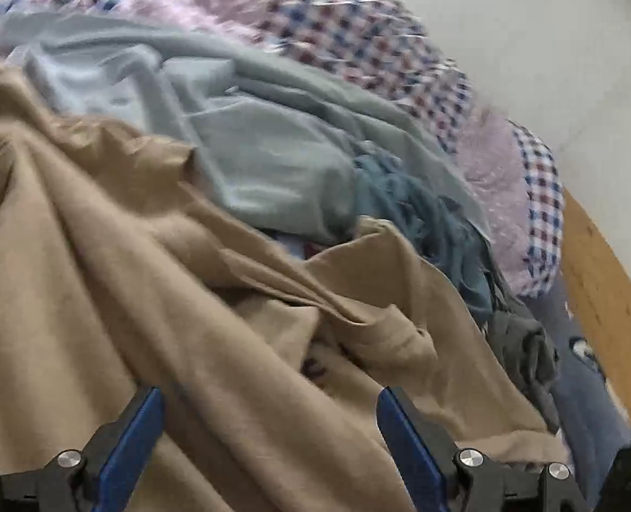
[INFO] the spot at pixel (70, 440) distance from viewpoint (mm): 78
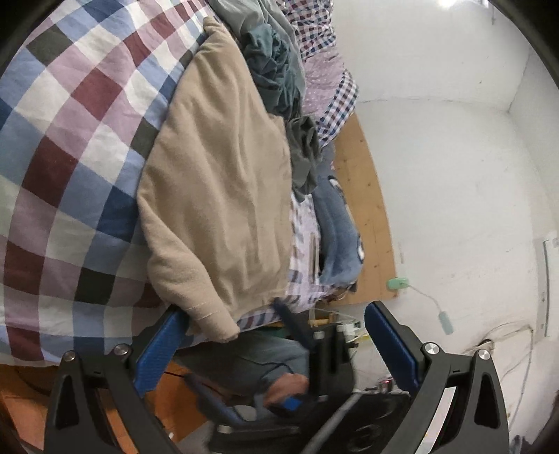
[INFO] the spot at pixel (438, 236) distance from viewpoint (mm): 1054
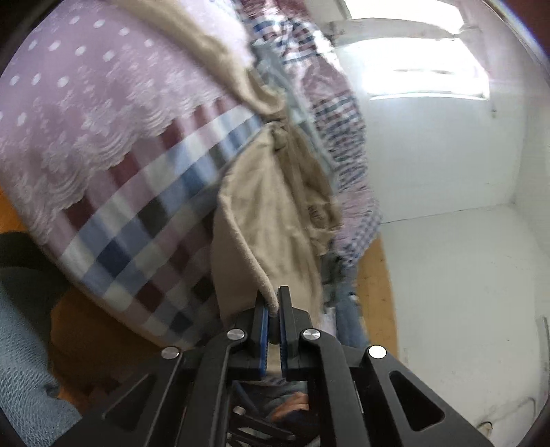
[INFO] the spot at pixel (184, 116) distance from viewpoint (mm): 160
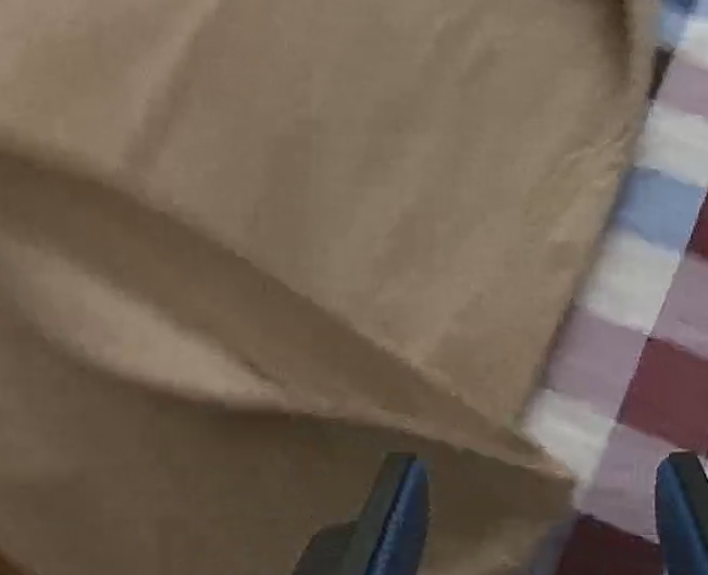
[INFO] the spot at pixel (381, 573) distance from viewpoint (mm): 88
